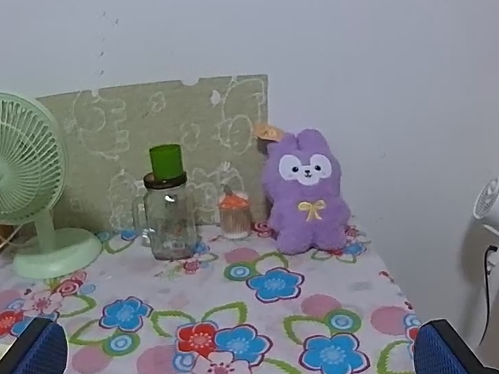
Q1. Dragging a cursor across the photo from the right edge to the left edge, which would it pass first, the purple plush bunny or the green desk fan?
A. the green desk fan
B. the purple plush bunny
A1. B.

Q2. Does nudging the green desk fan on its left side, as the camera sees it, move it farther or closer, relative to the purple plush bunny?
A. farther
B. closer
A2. B.

